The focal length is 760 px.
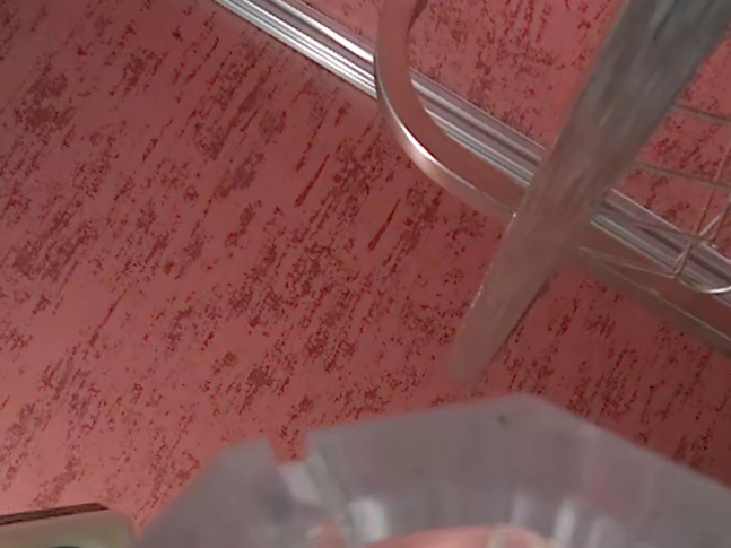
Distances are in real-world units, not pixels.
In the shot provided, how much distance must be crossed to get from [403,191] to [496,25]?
0.193 meters

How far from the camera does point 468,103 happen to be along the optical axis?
0.841m

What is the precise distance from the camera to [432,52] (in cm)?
80.8

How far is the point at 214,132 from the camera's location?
85.1 cm

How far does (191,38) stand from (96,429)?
40.0cm

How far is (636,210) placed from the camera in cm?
81.6

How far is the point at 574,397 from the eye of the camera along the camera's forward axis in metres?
0.782

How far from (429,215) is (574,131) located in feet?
2.335

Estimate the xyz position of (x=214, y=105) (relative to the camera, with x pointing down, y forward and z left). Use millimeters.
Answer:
(-158, 860, 154)

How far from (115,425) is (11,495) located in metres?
0.111

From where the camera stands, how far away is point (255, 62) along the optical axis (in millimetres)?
877

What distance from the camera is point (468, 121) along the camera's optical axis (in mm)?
840

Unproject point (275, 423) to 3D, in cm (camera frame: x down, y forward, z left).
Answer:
(14.3, 76.1, 8.8)

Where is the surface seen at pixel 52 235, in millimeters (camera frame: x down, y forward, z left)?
(-29, 810, 308)

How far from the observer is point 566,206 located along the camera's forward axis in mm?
139

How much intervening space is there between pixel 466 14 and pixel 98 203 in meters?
0.403

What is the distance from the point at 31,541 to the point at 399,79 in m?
0.205

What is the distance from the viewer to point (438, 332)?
31.33 inches
